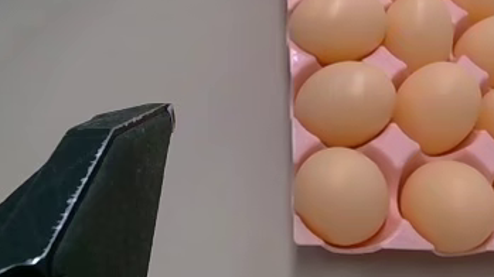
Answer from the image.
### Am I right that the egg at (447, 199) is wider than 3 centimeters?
Yes.

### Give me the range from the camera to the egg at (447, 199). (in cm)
23.4 centimeters.

